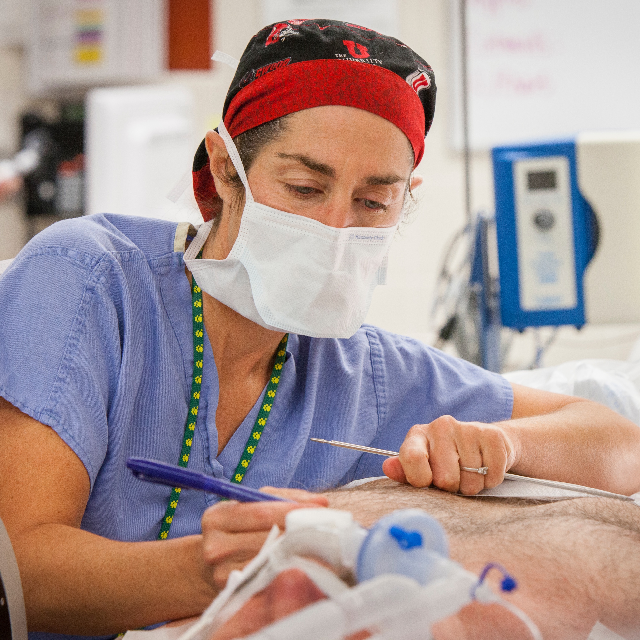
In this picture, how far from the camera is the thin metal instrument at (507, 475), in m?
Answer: Close to 1.043 meters.
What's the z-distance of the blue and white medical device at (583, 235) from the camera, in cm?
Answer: It's about 175.6 centimeters away.
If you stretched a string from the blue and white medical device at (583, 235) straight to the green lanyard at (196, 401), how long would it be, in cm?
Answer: roughly 88.2 centimeters
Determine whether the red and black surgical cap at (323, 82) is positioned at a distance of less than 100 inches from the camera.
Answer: Yes.
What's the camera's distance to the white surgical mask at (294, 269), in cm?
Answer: Close to 106.8 centimeters.
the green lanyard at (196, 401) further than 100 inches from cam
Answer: No.
